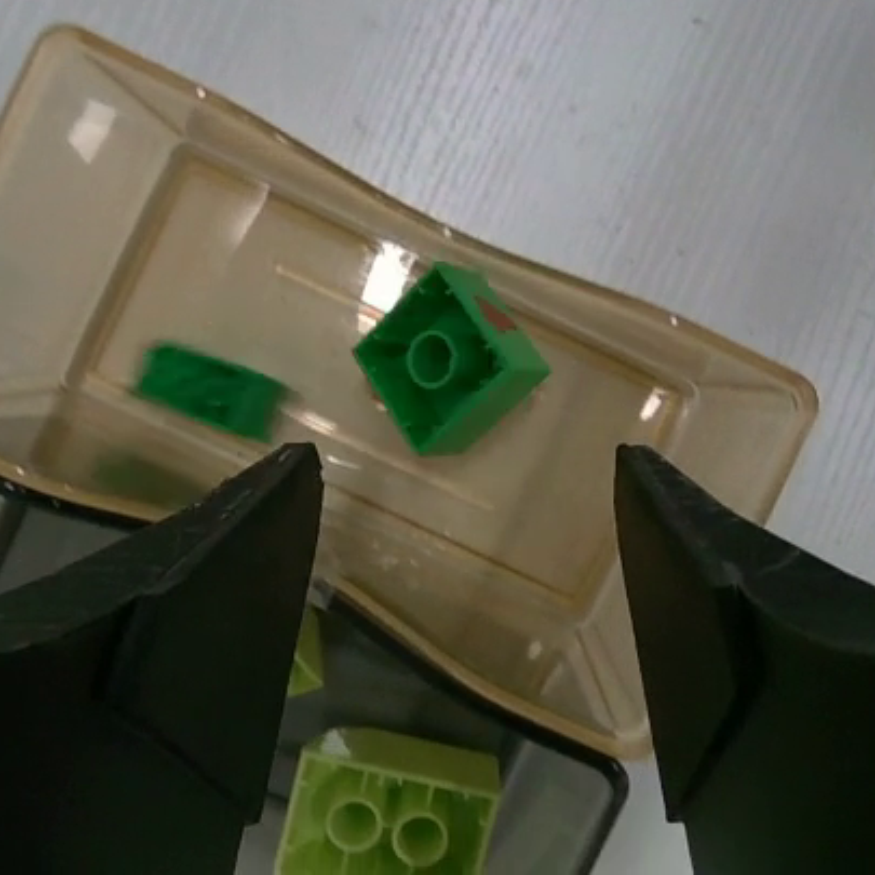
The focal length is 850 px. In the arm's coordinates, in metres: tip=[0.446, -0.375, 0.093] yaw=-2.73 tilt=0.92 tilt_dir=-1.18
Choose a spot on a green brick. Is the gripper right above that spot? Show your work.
Green brick: at (448, 361)
Where the gripper would land: (466, 444)
Error right in the picture ≈ -0.004 m
Error up in the picture ≈ 0.019 m
Picture right, in the arm's axes = (cos(yaw), sin(yaw)) = (cos(-2.73), sin(-2.73)) = (-0.916, -0.400)
Picture up, in the arm's axes = (-sin(yaw), cos(yaw)) = (0.400, -0.916)
Move = error right × picture right + error up × picture up = -0.004 × (-0.916, -0.400) + 0.019 × (0.400, -0.916) = (0.011, -0.016) m
Goal = tip + move = (0.446, -0.375) + (0.011, -0.016) = (0.457, -0.391) m
Length of the move = √(0.011² + (-0.016)²) = 0.019 m
Lined up (within 0.02 m)? 0.019 < 0.02, so yes
